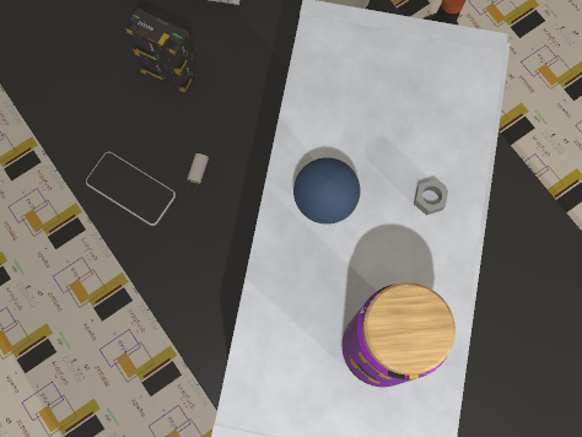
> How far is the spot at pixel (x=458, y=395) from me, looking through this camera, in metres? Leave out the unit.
0.67
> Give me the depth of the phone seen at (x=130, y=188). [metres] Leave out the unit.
1.33
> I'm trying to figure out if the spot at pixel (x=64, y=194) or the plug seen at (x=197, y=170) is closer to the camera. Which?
plug seen at (x=197, y=170)
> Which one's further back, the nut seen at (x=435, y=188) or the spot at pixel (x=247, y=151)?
spot at pixel (x=247, y=151)
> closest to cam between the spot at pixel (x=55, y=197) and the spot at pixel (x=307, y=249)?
spot at pixel (x=307, y=249)
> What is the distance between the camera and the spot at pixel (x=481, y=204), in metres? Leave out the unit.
0.71
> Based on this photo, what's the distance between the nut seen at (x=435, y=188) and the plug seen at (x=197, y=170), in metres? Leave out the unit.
0.69
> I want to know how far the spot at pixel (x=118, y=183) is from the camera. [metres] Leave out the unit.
1.33
